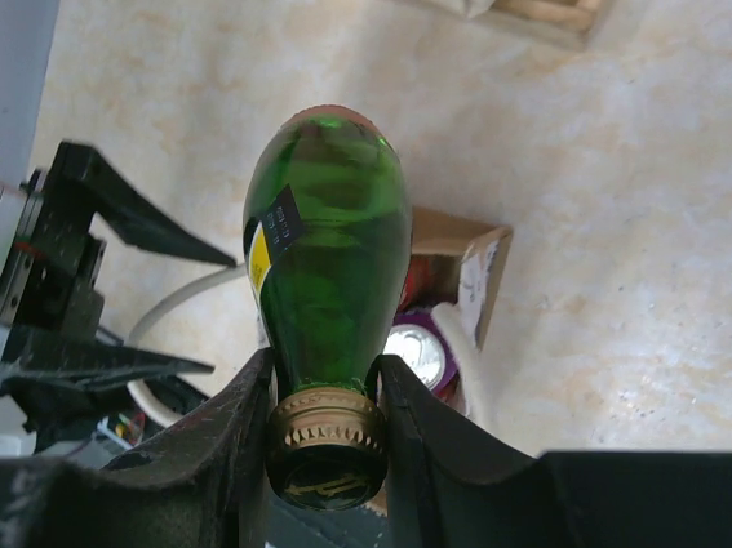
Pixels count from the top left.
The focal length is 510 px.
The width across the green bottle works out to 4.1 centimeters.
Checking the green bottle against the gold cap at x=327, y=432, the one with less depth is the gold cap.
